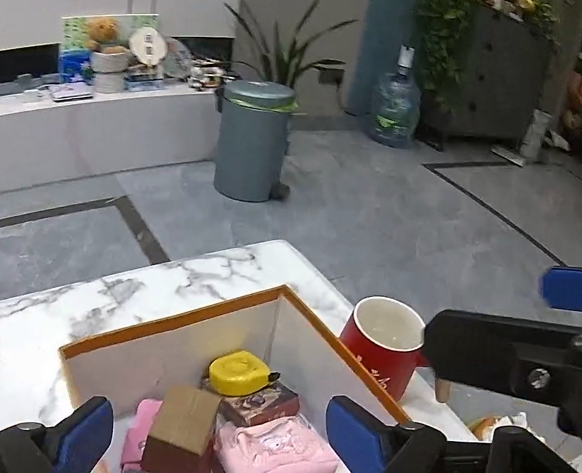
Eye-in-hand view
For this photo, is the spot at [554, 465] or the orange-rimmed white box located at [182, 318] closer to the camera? the spot at [554, 465]
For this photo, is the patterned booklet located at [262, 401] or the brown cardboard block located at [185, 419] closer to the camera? the brown cardboard block
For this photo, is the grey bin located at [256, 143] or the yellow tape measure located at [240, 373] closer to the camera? the yellow tape measure
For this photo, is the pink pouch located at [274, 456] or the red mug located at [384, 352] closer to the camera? the pink pouch
